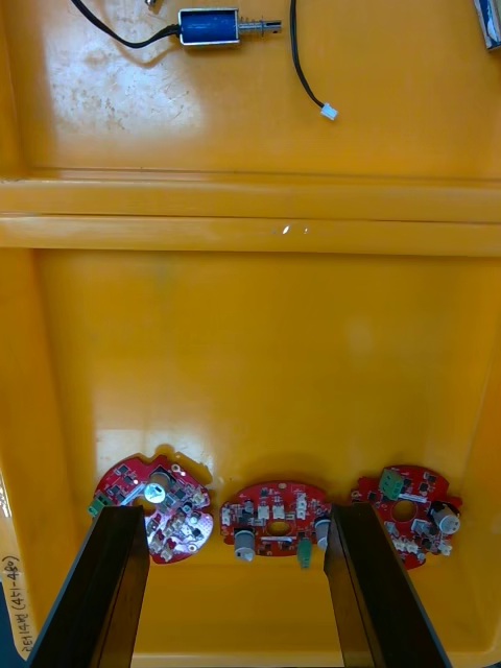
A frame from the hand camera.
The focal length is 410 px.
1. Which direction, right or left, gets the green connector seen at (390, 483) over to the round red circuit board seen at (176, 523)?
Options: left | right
left
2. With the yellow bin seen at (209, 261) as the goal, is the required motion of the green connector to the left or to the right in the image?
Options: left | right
left
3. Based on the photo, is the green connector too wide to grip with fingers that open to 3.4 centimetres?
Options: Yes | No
No
